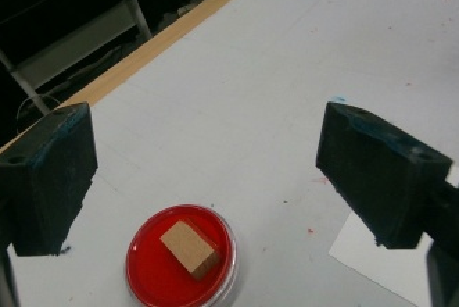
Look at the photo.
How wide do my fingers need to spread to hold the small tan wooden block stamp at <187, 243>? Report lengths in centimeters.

2.2 cm

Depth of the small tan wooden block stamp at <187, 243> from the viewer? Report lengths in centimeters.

19.1 cm

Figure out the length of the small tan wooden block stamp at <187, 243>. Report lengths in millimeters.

35 mm

